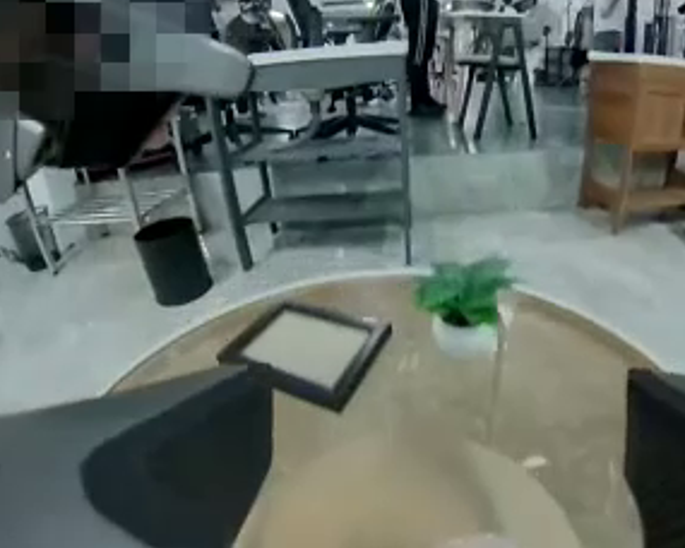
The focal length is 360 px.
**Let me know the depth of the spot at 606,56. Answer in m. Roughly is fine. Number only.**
1.1

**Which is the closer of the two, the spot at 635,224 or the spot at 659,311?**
spot at 659,311

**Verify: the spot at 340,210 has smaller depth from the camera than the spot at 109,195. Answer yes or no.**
Yes.

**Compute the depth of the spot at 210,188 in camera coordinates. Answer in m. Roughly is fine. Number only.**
1.7

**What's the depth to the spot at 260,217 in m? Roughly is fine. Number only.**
1.5

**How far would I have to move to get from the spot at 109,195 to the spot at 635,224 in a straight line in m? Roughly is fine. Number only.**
2.7

